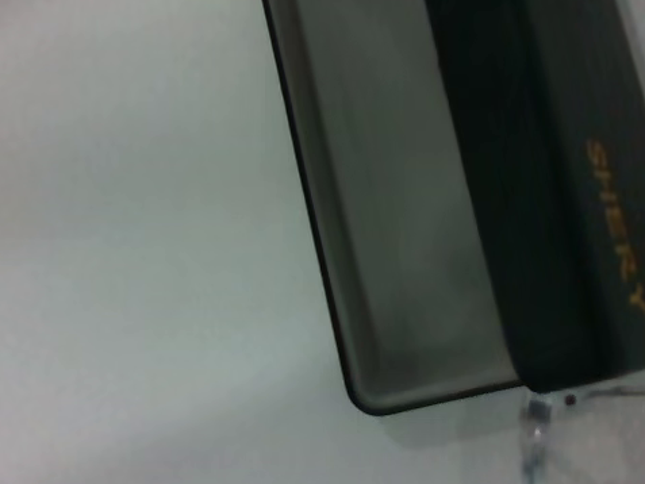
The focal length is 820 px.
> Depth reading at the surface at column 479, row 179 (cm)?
about 13.7 centimetres
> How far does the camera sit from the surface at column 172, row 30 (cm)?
about 23.1 centimetres
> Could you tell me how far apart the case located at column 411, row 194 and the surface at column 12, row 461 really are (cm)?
about 12.8 centimetres
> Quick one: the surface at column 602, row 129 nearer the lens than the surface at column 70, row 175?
yes
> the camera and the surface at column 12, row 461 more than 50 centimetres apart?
no
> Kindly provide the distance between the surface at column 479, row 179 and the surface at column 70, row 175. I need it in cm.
about 13.4 centimetres
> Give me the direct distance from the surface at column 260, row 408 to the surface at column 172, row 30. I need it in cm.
about 10.7 centimetres
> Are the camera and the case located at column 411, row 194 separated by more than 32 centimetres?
no
